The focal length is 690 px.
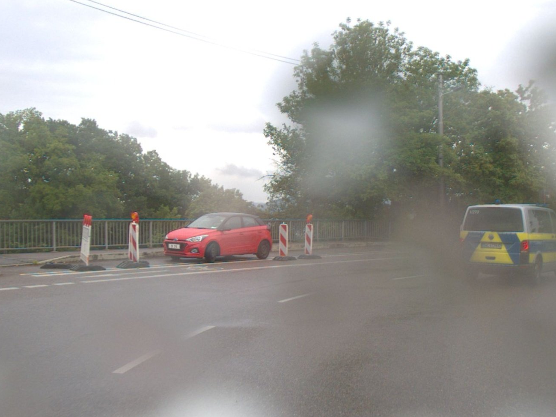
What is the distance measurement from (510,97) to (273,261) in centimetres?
2527

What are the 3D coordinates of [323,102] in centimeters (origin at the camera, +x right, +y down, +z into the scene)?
(279, -619, 4246)

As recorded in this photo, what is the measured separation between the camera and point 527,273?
16850mm

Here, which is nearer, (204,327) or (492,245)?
(204,327)

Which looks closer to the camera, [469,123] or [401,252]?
[401,252]

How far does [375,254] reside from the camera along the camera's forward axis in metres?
26.8

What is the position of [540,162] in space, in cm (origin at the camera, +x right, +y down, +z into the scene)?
(1606, -272, 4234)

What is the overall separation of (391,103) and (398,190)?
7.26 metres

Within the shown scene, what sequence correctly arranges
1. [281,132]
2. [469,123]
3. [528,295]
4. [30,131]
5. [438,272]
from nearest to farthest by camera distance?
[528,295]
[438,272]
[469,123]
[281,132]
[30,131]

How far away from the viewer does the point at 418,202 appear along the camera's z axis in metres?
39.7

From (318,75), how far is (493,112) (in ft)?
39.6

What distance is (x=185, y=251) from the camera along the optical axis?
21.1 meters

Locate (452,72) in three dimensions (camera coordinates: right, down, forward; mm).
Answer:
(11872, -8785, 47108)

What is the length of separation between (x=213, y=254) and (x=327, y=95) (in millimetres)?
24601

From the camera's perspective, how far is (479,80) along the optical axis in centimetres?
4903

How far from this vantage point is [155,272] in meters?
17.9

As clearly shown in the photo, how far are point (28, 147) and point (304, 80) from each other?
36.1 meters

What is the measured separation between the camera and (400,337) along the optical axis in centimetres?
923

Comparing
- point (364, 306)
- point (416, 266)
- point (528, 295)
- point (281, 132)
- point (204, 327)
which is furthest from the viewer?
point (281, 132)

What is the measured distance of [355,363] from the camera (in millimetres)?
7562

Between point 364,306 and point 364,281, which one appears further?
point 364,281

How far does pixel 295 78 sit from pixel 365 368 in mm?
41591

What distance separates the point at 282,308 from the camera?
37.7 ft
